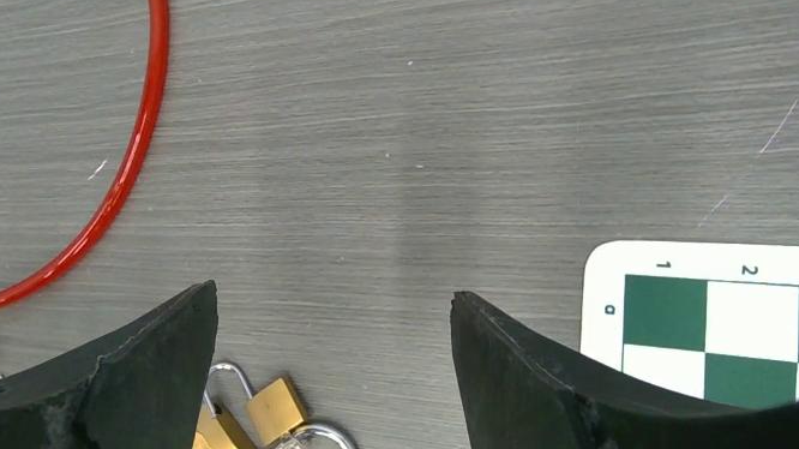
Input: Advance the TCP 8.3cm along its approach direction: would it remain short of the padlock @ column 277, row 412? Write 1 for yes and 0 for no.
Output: 0
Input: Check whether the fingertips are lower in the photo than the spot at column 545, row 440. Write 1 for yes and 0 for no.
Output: 0
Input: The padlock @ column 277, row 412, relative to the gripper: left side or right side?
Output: left
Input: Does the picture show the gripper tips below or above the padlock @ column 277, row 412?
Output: above
